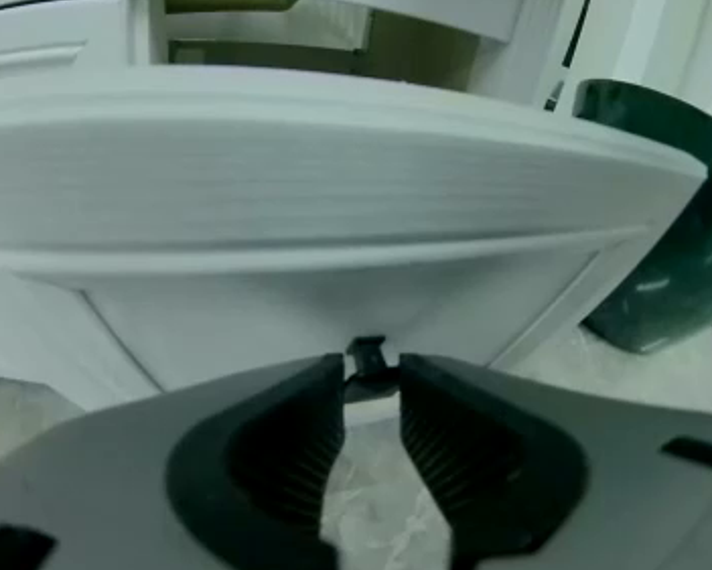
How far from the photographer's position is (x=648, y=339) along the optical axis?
0.742 metres

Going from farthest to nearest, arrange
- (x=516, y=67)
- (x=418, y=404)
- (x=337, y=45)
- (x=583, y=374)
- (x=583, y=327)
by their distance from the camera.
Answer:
(x=583, y=327), (x=583, y=374), (x=337, y=45), (x=516, y=67), (x=418, y=404)

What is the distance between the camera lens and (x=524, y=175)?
0.086 meters

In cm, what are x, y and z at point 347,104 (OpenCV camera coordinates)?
(-0.2, -4.2, 6.4)

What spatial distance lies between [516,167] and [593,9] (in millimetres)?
1293

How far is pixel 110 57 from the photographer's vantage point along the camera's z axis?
0.136 metres

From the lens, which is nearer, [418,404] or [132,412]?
[132,412]

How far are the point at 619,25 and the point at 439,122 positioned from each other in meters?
1.239

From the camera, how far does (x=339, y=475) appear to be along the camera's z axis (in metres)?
0.528

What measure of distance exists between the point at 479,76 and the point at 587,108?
546 millimetres

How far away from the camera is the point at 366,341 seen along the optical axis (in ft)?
0.425

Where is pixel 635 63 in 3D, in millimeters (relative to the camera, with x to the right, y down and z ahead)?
(985, -705, 634)

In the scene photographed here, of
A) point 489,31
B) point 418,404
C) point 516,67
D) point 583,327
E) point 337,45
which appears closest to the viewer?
point 418,404

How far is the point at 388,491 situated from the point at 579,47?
1.418 m

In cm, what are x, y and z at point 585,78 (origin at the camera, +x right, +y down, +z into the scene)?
(81.9, -68.6, 74.8)

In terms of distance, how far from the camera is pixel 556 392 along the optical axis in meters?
0.067

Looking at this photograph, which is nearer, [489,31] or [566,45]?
[489,31]

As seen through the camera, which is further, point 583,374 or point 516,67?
point 583,374

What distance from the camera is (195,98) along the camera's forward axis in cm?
5.5

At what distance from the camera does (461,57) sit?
0.789 feet

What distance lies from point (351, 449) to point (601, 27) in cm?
142.6

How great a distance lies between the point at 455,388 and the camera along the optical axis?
0.082 m

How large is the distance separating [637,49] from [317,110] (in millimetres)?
1321
